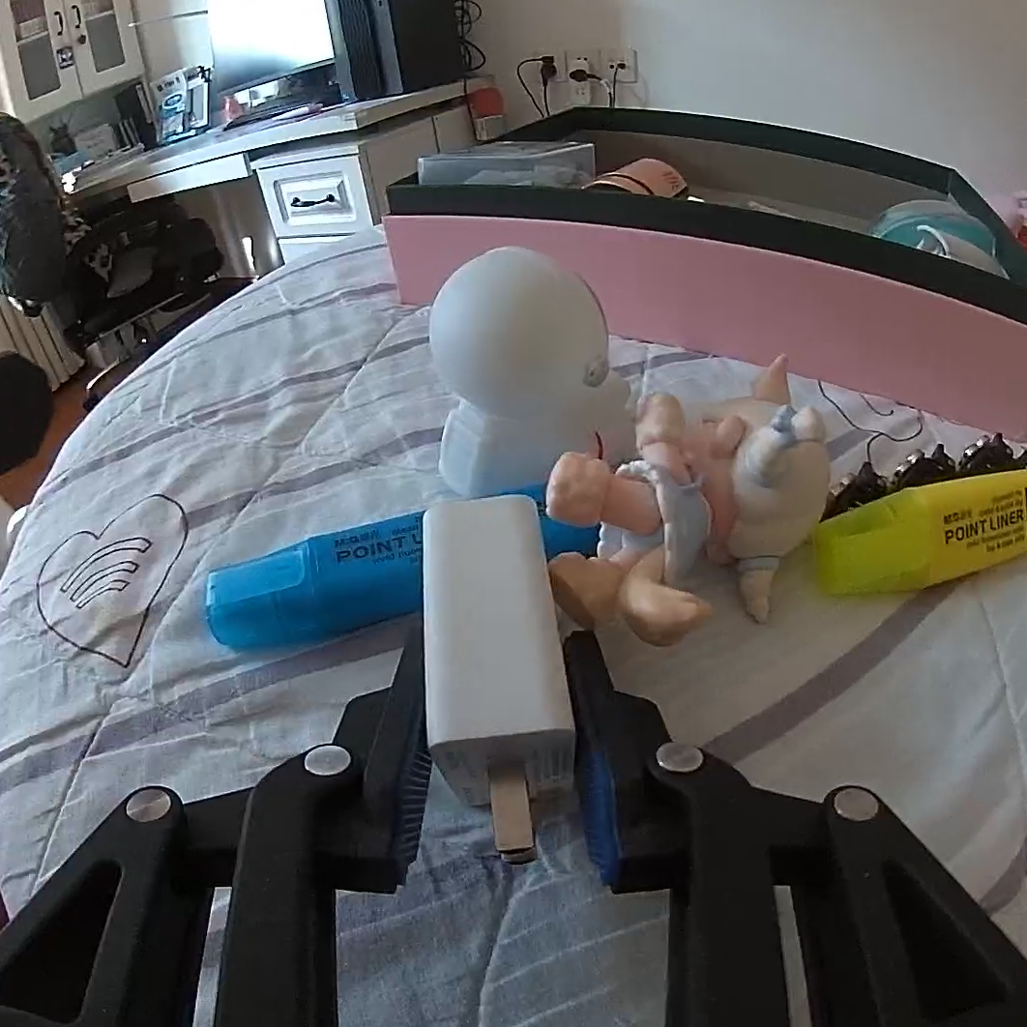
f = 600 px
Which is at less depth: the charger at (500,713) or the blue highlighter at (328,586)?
the charger

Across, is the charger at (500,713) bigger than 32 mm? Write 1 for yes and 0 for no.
0

